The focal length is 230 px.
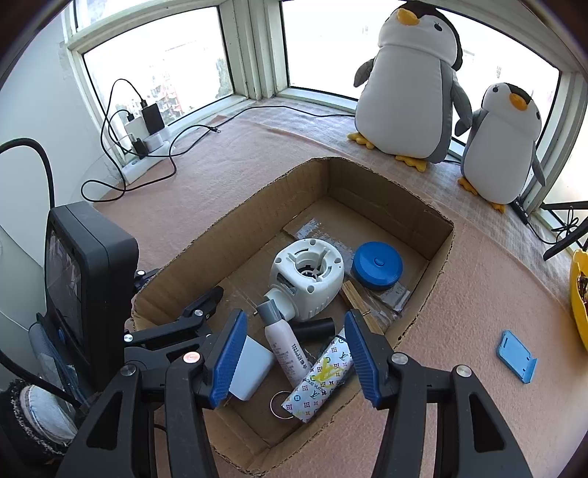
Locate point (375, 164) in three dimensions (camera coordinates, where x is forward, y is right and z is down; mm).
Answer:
(329, 129, -147)

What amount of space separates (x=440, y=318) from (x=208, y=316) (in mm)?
223

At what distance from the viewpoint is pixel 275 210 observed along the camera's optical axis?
23.7cm

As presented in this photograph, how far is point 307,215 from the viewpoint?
0.866ft

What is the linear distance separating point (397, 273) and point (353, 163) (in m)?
0.123

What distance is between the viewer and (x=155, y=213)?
0.305 meters

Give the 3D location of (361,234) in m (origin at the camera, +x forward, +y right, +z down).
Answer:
(0.247, 0.074, -0.024)

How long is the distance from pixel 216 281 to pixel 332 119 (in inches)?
16.50

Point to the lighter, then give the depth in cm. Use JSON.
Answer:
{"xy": [320, 382], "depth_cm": 14.0}

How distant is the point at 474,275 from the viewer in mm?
211

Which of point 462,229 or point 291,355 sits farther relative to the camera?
point 462,229

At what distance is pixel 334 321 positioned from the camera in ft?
0.649

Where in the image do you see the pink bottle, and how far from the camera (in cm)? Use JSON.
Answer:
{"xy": [285, 349], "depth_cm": 15.5}

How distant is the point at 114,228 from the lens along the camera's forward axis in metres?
0.079

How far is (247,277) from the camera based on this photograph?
230mm

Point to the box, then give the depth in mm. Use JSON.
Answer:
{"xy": [235, 228], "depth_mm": 211}

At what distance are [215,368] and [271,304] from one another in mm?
95

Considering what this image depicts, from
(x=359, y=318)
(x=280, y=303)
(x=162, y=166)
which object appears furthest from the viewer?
(x=162, y=166)

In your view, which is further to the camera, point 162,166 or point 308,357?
point 162,166

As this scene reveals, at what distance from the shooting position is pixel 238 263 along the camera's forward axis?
0.772ft
